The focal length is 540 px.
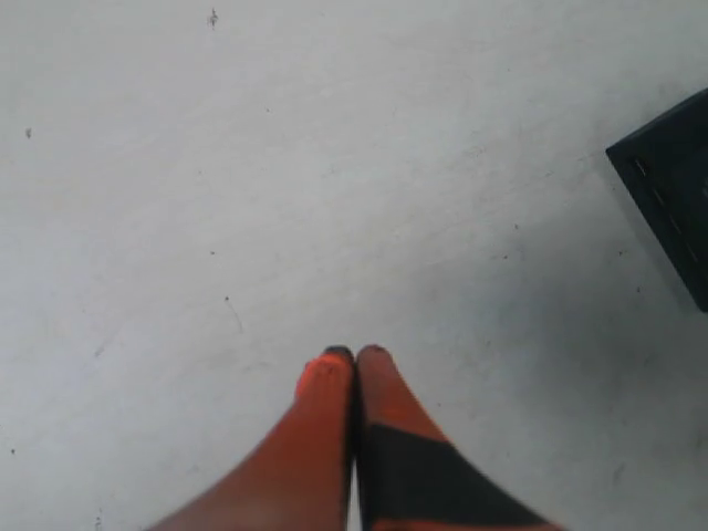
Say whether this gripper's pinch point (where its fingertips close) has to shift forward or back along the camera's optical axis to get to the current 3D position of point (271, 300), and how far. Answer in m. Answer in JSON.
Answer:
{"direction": "forward", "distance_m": 0.097}

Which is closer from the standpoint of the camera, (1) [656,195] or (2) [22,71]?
(2) [22,71]

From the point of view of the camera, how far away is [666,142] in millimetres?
230

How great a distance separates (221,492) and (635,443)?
21.8 centimetres

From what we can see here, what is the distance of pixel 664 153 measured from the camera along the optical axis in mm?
231

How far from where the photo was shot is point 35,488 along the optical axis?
19.9 cm

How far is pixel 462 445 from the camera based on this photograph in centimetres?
22.0

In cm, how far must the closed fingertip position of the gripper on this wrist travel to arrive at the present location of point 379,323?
10.2

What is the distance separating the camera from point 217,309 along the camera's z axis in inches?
8.40

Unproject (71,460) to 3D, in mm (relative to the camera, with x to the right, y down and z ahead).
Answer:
(-103, 80, 202)

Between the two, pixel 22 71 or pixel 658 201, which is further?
pixel 658 201

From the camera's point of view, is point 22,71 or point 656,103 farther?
point 656,103

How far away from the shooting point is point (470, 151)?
0.233 m

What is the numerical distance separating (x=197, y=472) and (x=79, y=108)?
14.7 centimetres

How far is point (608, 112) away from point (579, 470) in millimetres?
153

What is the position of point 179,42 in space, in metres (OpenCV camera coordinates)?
(-0.070, -0.080, 0.222)

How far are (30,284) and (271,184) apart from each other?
0.097 metres

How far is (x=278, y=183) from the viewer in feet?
0.726

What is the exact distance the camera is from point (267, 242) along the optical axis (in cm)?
21.8

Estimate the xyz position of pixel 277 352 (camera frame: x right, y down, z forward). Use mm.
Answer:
(-30, 44, 215)

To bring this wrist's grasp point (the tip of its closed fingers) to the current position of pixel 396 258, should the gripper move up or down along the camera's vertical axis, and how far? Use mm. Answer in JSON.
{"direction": "up", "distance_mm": 25}

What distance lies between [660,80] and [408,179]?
0.412 feet

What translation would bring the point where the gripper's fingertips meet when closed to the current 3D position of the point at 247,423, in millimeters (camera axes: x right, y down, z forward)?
(-42, 38, 91)

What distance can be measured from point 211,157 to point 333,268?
66mm

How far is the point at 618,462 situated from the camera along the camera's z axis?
0.227 m
